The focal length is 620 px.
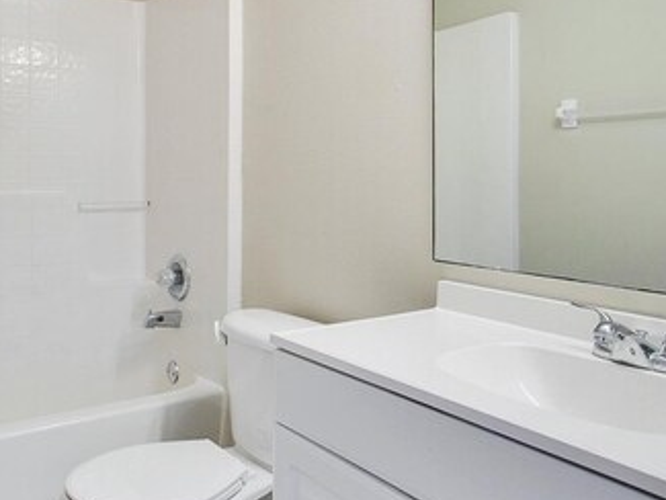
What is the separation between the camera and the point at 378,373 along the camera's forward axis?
893 mm

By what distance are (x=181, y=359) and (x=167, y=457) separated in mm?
742

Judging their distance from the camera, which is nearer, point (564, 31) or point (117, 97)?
point (564, 31)

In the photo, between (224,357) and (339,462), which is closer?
(339,462)

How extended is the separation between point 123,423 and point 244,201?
0.76 metres

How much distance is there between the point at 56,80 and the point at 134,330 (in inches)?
40.3

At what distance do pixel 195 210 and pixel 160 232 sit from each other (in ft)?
0.98

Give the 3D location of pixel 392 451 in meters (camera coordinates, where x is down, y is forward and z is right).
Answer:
(0.28, 0.89, 0.08)

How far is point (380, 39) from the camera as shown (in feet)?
4.77

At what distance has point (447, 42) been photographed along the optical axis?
1.31 m

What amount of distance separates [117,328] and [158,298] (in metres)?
0.21

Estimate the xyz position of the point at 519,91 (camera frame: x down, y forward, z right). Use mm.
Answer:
(-316, 1230, 364)

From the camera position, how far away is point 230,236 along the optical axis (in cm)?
196

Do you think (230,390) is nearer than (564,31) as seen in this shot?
No

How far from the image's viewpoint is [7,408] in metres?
2.19

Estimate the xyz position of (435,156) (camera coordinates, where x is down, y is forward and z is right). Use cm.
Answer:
(-21, 135, 22)

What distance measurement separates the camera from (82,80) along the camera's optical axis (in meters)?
2.28

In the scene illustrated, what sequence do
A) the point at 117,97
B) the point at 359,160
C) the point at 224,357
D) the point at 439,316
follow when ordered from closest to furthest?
the point at 439,316
the point at 359,160
the point at 224,357
the point at 117,97

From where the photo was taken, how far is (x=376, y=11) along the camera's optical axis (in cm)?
146

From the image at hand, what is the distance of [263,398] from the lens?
1574mm

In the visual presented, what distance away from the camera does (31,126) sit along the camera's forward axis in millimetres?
2174

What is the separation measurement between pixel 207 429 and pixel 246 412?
44 centimetres

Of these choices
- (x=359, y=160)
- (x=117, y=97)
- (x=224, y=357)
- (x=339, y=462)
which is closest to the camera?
(x=339, y=462)
